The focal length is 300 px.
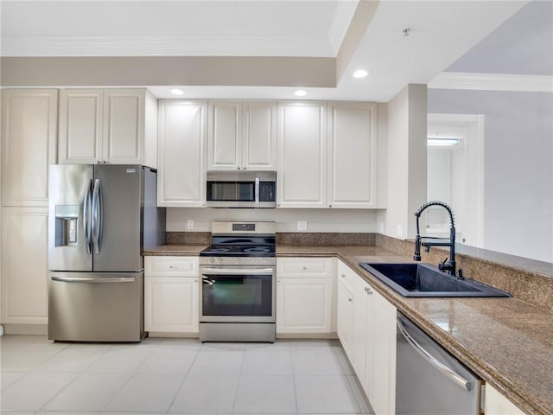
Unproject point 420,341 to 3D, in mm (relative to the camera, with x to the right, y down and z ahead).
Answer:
(581, 542, 1209)

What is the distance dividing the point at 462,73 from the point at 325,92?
65.0 inches

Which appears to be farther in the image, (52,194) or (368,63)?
(52,194)

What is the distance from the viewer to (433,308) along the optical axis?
1275mm

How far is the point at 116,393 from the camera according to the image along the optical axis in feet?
6.97

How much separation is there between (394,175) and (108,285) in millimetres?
2947

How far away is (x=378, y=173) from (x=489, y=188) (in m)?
1.30

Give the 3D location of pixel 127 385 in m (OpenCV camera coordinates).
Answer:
(-1.11, 1.32, 2.22)

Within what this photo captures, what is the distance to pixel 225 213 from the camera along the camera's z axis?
349 centimetres

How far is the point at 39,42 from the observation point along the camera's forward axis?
112 inches

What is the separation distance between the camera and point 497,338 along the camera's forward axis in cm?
97

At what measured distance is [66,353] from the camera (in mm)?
2686

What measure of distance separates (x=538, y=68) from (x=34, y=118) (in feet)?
17.1

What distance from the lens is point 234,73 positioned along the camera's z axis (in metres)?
2.83

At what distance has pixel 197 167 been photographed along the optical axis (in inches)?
125

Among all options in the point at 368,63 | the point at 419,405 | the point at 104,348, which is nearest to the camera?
the point at 419,405

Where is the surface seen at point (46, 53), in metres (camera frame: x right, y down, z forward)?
(-2.21, -1.48, 2.88)

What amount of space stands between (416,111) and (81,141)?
3203mm

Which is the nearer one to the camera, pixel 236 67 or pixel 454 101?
pixel 236 67

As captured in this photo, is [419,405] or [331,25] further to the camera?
[331,25]

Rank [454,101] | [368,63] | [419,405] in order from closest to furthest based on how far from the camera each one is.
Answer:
[419,405], [368,63], [454,101]

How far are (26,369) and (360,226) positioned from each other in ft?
11.1

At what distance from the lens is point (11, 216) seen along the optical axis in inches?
117
